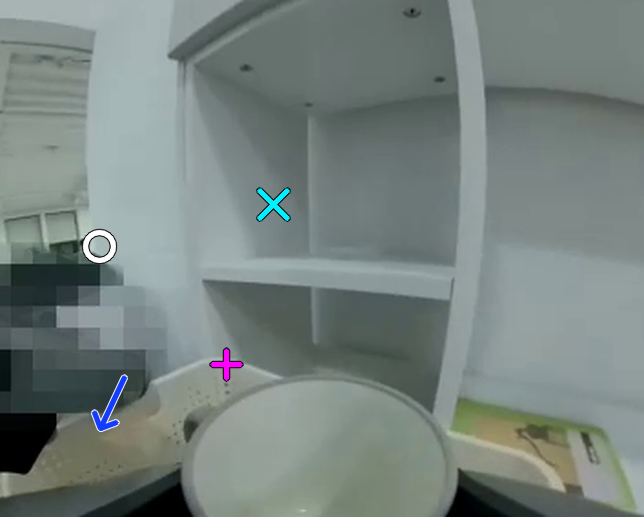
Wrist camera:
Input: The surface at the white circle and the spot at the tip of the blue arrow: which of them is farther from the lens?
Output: The surface at the white circle is the farther one.
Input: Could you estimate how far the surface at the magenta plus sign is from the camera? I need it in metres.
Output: Close to 0.296 meters.
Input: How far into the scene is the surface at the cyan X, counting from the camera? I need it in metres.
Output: Looks like 0.404 meters.
